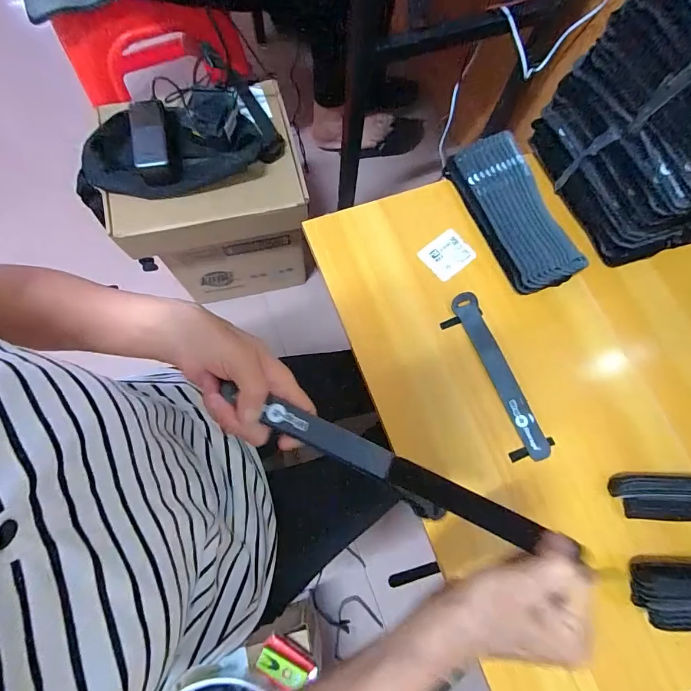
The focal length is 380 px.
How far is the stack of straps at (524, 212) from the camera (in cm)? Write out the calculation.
Endpoints: (471, 143), (557, 285)
Actual span ≈ 20.4 cm
Apparent span = √((557 − 471)² + (285 − 143)²) = 166 px
Depth = focal length × actual span ÷ apparent span = 380 × 20.4 ÷ 166 = 46.7 cm
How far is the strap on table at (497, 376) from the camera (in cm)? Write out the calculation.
Endpoints: (452, 299), (539, 461)
Actual span ≈ 20.8 cm
Apparent span = √((539 − 452)² + (461 − 299)²) = 184 px
Depth = focal length × actual span ÷ apparent span = 380 × 20.8 ÷ 184 = 43.0 cm
